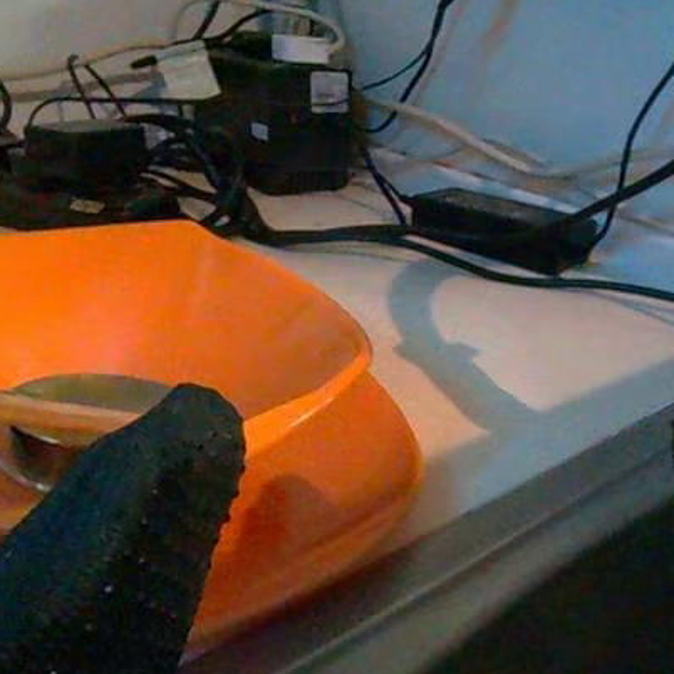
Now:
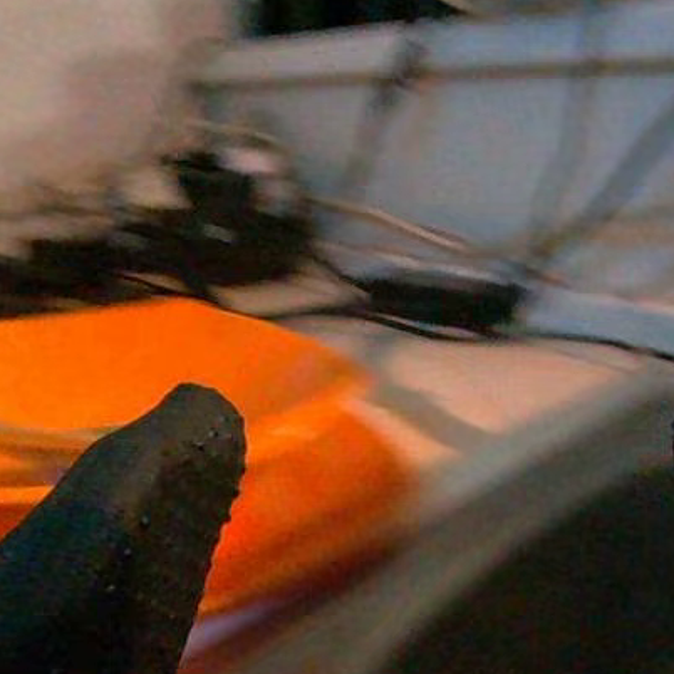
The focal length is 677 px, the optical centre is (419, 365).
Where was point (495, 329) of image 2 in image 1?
[562, 273]
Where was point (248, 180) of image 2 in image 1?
[298, 72]
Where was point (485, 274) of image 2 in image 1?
[559, 205]
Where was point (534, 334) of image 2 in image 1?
[607, 283]
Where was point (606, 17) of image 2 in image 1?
out of view
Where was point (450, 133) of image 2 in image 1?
[533, 29]
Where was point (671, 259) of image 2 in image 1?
out of view
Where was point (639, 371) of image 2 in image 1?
out of view
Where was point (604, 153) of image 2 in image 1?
out of view
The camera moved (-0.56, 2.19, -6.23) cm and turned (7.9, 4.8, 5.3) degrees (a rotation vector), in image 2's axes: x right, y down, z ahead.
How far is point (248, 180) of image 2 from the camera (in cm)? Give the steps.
Match in image 1: (298, 72)
Lens distortion: small
Without the rotation = (298, 72) rotated by (-7.9, -4.8, -5.3) degrees = (224, 187)
Disparity in x = 224 - 248 = -24 px
Pixels from centre = 224 - 419 = -195 px
Depth = (focal length × move right - pixels from centre × move ahead) / disparity = (677 × (-0.56) - (-195) × (-6.23)) / (-24) = (-379.12 - 1214.85) / (-24) = -1593.97 / (-24) = 66.4 cm
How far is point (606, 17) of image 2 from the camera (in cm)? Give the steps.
Match in image 1: out of view, so can't triangulate
Estimated depth ≈ 44.3 cm
